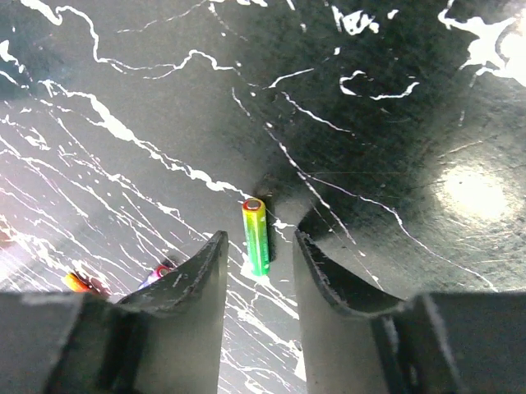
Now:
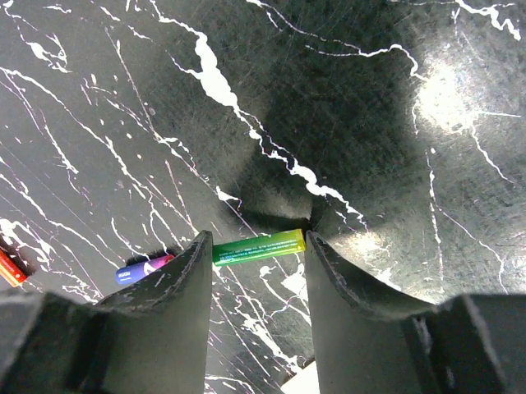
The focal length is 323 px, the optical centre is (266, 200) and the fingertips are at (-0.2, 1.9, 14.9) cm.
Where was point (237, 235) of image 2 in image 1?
[191, 238]
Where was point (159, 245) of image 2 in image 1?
[154, 259]
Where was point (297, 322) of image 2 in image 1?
[274, 308]
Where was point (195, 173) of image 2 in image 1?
[141, 197]
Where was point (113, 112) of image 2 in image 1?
[81, 168]
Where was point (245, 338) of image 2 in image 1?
[247, 329]
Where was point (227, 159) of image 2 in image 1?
[151, 180]
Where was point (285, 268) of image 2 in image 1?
[236, 259]
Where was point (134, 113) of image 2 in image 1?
[91, 164]
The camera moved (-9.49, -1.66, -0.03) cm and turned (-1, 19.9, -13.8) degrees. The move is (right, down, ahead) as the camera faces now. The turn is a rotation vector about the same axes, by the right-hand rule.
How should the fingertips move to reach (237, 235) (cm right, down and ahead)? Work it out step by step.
Same point in image 1: (191, 238)
Lens distortion: small
Corrected for the turn = (191, 238) rotated by (1, -19.9, 13.8) degrees = (50, 201)
Disparity in x = 50 - 237 = -187 px
Pixels from centre = 50 - 266 = -216 px
Depth = (focal length * move right - pixels from centre * move ahead) / disparity = (323 * (-9.49) - (-216) * (-0.03)) / (-187) = (-3065.27 - 6.48) / (-187) = -3071.75 / (-187) = 16.4 cm
Right of the camera = (x - centre x) * depth / focal length = (237 - 266) * 16.4 / 323 = -1.5 cm
Down from the camera = (y - centre y) * depth / focal length = (235 - 200) * 16.4 / 323 = 1.8 cm
Offset = (right, down, depth) - fingertips = (-1.5, 1.8, 16.4) - (-0.2, 1.9, 14.9) = (-1.3, -0.1, 1.5) cm
Would closing now pinch that exact spot? maybe
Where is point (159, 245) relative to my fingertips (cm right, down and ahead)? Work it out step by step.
Same point in image 1: (154, 259)
Lens distortion: small
Corrected for the turn = (154, 259) rotated by (1, -19.9, 13.8) degrees = (-8, 215)
Disparity in x = -8 - 159 = -167 px
Pixels from centre = -8 - 266 = -274 px
Depth = (focal length * move right - pixels from centre * move ahead) / disparity = (323 * (-9.49) - (-274) * (-0.03)) / (-167) = (-3065.27 - 8.22) / (-167) = -3073.49 / (-167) = 18.4 cm
Right of the camera = (x - centre x) * depth / focal length = (159 - 266) * 18.4 / 323 = -6.1 cm
Down from the camera = (y - centre y) * depth / focal length = (245 - 200) * 18.4 / 323 = 2.6 cm
Offset = (right, down, depth) - fingertips = (-6.1, 2.6, 18.4) - (-0.2, 1.9, 14.9) = (-5.9, 0.7, 3.5) cm
Would closing now pinch that exact spot? no
